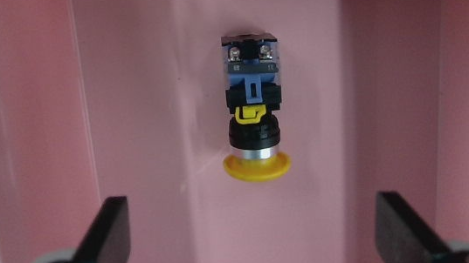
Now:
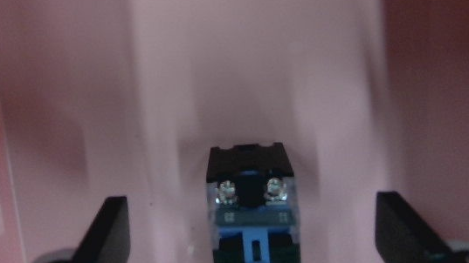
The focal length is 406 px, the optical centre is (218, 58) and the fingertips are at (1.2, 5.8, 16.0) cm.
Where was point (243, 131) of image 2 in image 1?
[243, 25]
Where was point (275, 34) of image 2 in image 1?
out of view
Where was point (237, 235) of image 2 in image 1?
[241, 80]
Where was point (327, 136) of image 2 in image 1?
[299, 28]
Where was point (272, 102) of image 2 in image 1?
[262, 4]
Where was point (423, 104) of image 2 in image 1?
[365, 7]
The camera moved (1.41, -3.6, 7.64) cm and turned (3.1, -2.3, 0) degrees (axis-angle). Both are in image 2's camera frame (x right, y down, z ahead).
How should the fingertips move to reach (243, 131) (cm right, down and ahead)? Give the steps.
Match in image 1: (243, 25)
Lens distortion: small
Without the rotation = (243, 25) rotated by (-3.1, 2.3, 0) degrees = (259, 47)
Parallax in y = 47 - 131 = -84 px
Pixels from centre = 47 - 58 = -11 px
Depth = (focal length · move down - pixels from centre · move ahead) / parallax = (406 · (-3.6) - (-11) · 7.64) / (-84) = (-1461.6 - (-84.04)) / (-84) = -1377.56 / (-84) = 16.4 cm
Right of the camera = (x - centre x) · depth / focal length = (243 - 218) · 16.4 / 406 = 1.0 cm
Down from the camera = (y - centre y) · depth / focal length = (131 - 58) · 16.4 / 406 = 2.9 cm
Offset = (right, down, depth) - fingertips = (1.0, 2.9, 16.4) - (1.2, 5.8, 16.0) = (-0.2, -2.9, 0.4) cm
Would closing now pinch that exact spot? no
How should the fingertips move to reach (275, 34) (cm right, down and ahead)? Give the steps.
Match in image 1: out of view, so can't triangulate
Depth ≈ 16.1 cm
Right of the camera = (x - centre x) · depth / focal length = (275 - 218) · 16.1 / 406 = 2.3 cm
Down from the camera = (y - centre y) · depth / focal length = (34 - 58) · 16.1 / 406 = -1.0 cm
Offset = (right, down, depth) - fingertips = (2.3, -1.0, 16.1) - (1.2, 5.8, 16.0) = (1.1, -6.8, 0.1) cm
Would closing now pinch that exact spot? no
